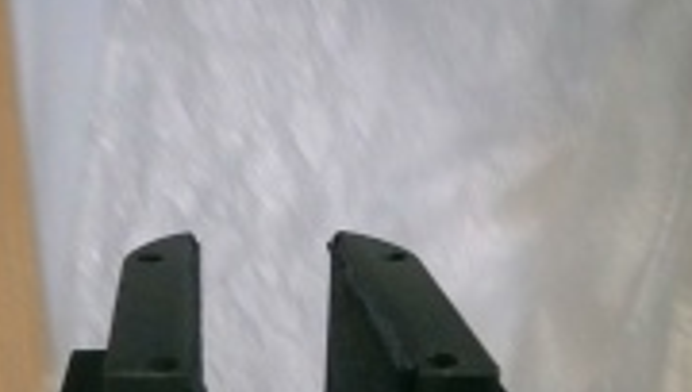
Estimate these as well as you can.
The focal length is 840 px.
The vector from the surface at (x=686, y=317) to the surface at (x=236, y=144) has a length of 11.2 centimetres.
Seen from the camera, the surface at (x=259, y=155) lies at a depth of 18.5 centimetres.
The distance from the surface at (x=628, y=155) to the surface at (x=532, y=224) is 4.0 centimetres.
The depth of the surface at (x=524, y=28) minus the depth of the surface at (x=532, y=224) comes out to 3.5 centimetres.
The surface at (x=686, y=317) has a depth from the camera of 20.9 centimetres.
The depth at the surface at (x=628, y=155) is 22.3 centimetres.
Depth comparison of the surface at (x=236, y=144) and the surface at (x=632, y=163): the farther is the surface at (x=632, y=163).
